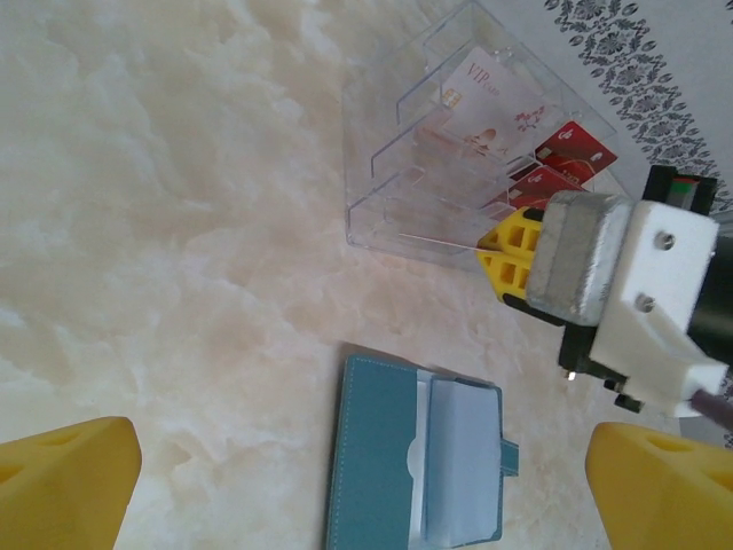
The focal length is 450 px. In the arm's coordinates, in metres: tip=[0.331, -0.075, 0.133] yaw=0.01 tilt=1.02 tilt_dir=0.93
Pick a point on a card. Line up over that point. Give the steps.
Card: pixel (570, 151)
Where the gripper would land: (148, 427)
Error right in the image ≈ 0.207 m
Error up in the image ≈ 0.170 m
Image right, in the arm's axes = (cos(yaw), sin(yaw)) = (cos(0.01), sin(0.01)) = (1.000, 0.010)
Image up, in the arm's axes = (-sin(yaw), cos(yaw)) = (-0.010, 1.000)
Move = error right · image right + error up · image up = 0.207 · (1.000, 0.010) + 0.170 · (-0.010, 1.000) = (0.205, 0.172) m
Target = tip + move = (0.331, -0.075) + (0.205, 0.172) = (0.536, 0.097) m
Distance to move = √(0.205² + 0.172²) = 0.268 m
Lined up before the move (within 0.02 m)? 0.268 ≥ 0.02, so no
